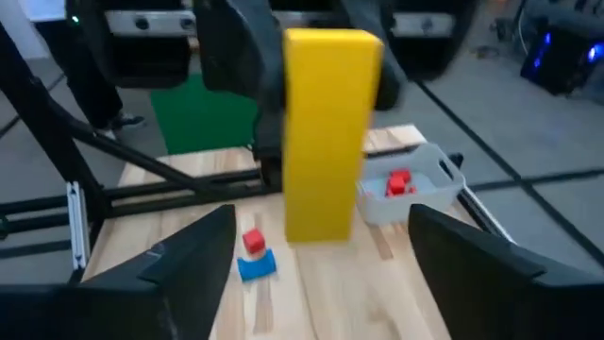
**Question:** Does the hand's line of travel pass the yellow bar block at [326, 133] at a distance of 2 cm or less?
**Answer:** No.

